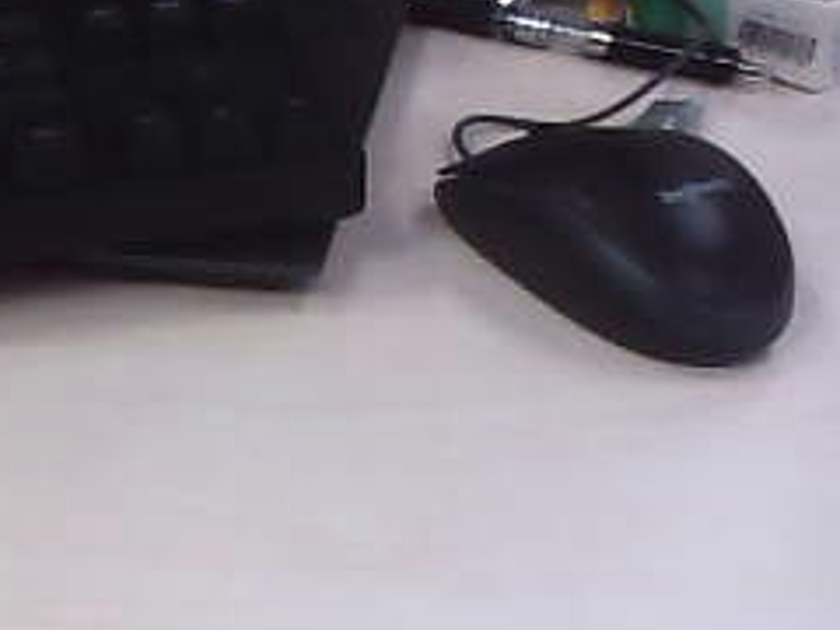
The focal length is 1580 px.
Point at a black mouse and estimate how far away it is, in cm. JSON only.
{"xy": [642, 232], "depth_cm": 38.7}
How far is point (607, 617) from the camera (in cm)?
31.7
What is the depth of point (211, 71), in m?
0.42
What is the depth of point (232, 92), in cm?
41.7
